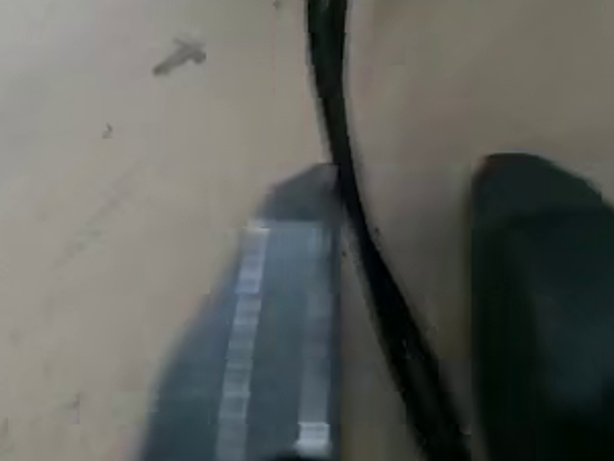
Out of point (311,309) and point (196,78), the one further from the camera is point (196,78).
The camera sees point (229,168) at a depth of 104 millimetres.
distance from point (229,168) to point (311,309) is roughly 38 millimetres
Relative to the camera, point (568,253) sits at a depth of 76 millimetres.
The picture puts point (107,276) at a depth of 101 millimetres.
